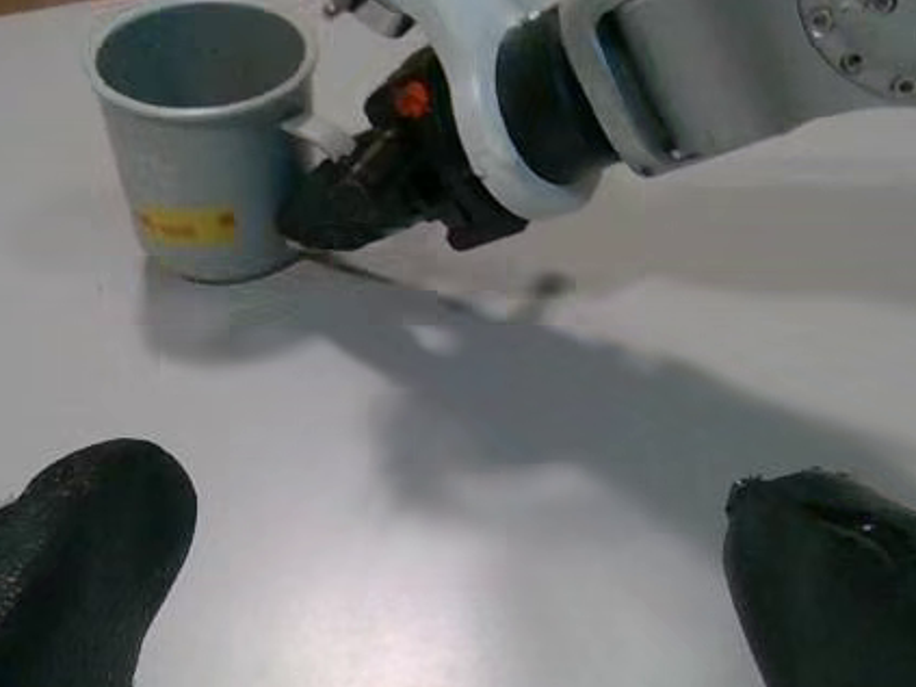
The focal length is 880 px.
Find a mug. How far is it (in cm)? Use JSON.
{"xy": [202, 81], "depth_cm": 35.4}
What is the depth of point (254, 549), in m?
0.273
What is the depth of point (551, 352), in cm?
31.5
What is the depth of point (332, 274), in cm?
35.2
